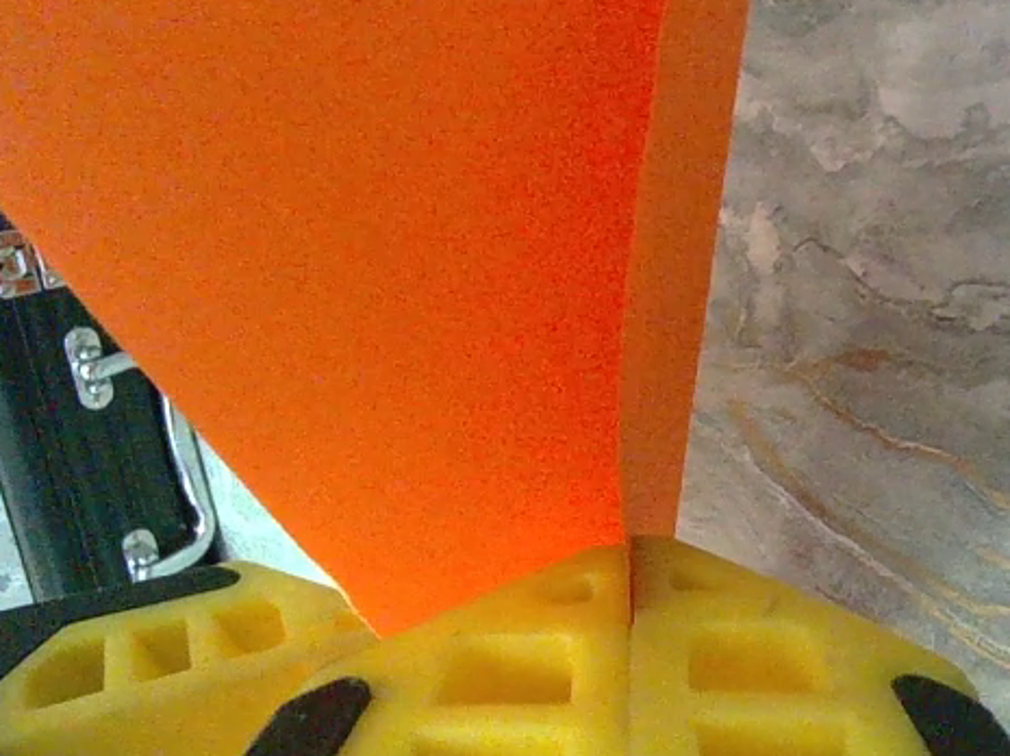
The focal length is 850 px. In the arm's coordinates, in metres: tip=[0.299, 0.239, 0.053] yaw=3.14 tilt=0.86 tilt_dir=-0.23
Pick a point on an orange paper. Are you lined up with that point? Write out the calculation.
Orange paper: pixel (350, 101)
Spot straight below the gripper: (833, 467)
Gap right in the picture ≈ -0.019 m
Gap up in the picture ≈ 0.053 m
Picture right, in the arm's axes = (cos(yaw), sin(yaw)) = (cos(3.14), sin(3.14)) = (-1.000, 0.002)
Picture up, in the arm's axes = (-sin(yaw), cos(yaw)) = (-0.002, -1.000)
Move = gap right × picture right + gap up × picture up = -0.019 × (-1.000, 0.002) + 0.053 × (-0.002, -1.000) = (0.019, -0.053) m
Target = tip + move = (0.299, 0.239) + (0.019, -0.053) = (0.318, 0.186) m
Distance to move = √(0.019² + (-0.053)²) = 0.056 m
Lined up (within 0.02 m)? 0.056 ≥ 0.02, so no
